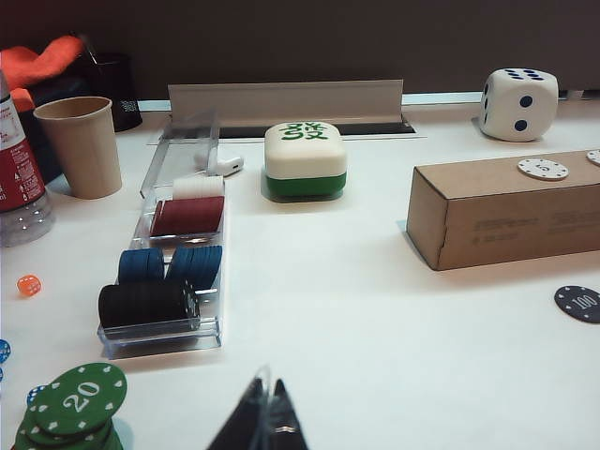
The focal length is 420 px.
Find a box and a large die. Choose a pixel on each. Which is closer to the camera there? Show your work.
Box: pixel (478, 213), depth ~ 33.2 cm
Large die: pixel (519, 98), depth ~ 56.1 cm
Depths: 33.2 < 56.1
Closer: box
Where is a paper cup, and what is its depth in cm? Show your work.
Pixel: (78, 122)
Opposite edges: (71, 97), (84, 198)
Span in pixels = sqrt((84 - 71)**2 + (198 - 97)**2) = 102 px
Actual span ~ 10.9 cm
Distance = focal length * actual span / span in pixels = 420 * 10.9 / 102 = 44.9 cm
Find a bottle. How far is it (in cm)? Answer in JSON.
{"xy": [25, 206], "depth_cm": 38.5}
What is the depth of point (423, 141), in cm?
60.1
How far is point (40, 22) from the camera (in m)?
0.631
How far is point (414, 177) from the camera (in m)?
0.372
